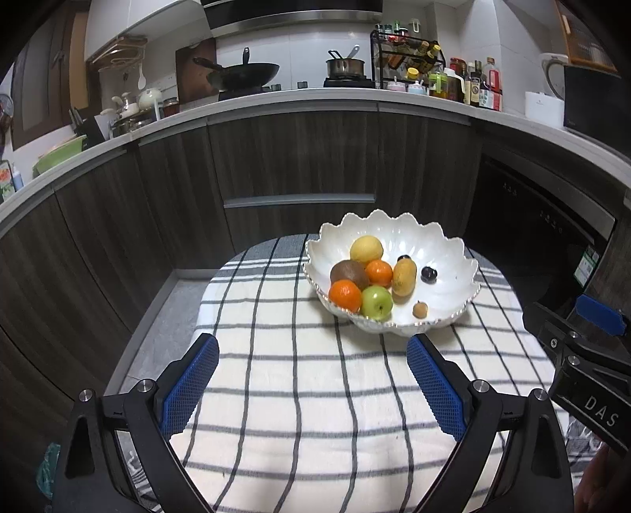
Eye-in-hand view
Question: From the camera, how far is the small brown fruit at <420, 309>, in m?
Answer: 0.328 m

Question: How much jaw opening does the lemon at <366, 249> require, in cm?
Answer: 5.9 cm

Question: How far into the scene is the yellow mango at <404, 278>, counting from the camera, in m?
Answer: 0.338 m

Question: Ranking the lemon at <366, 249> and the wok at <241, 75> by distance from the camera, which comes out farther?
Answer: The wok

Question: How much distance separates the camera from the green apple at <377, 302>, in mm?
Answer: 317 mm

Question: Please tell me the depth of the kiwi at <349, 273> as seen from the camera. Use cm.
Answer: 35.1 cm

